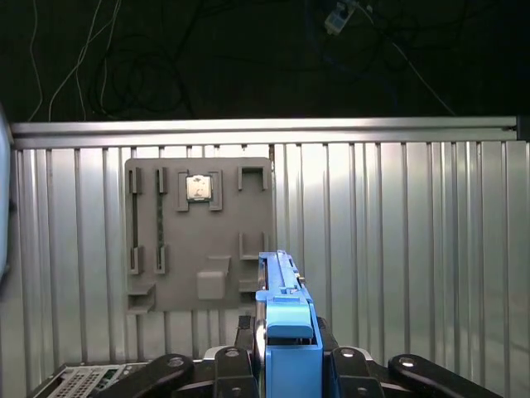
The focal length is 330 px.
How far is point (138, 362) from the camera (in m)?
0.467
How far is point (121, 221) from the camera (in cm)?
46.9
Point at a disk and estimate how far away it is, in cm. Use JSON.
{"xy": [286, 299], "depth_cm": 13.9}
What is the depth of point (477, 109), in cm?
136.8
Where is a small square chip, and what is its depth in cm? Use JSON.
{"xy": [197, 187], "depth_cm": 45.5}
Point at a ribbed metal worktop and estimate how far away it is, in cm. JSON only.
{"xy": [397, 249], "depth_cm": 49.3}
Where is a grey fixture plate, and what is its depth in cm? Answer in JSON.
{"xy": [199, 249], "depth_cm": 46.9}
